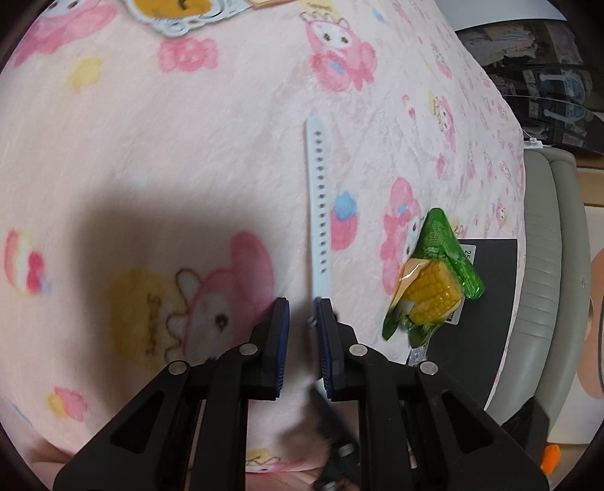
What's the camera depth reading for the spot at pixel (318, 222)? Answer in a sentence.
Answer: From the viewpoint of this photo, the spot at pixel (318, 222) is 12.1 cm away.
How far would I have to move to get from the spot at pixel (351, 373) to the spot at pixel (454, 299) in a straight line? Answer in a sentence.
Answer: The straight-line distance between the spot at pixel (351, 373) and the spot at pixel (454, 299) is 13.3 cm.
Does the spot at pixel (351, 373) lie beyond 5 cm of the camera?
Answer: Yes
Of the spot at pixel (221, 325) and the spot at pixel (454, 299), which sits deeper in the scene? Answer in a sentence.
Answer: Of the spot at pixel (221, 325) and the spot at pixel (454, 299), the more remote from the camera is the spot at pixel (454, 299).
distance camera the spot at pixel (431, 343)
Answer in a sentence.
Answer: The distance between the lens and the spot at pixel (431, 343) is 20.9 cm.
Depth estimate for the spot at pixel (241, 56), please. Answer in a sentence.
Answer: The spot at pixel (241, 56) has a depth from the camera of 8.3 cm.
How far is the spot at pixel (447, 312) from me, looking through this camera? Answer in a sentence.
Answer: Measured from the camera, the spot at pixel (447, 312) is 16.8 cm away.
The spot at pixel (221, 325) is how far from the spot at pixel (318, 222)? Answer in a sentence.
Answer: Measured in 3D, the distance from the spot at pixel (318, 222) to the spot at pixel (221, 325) is 7.0 cm.
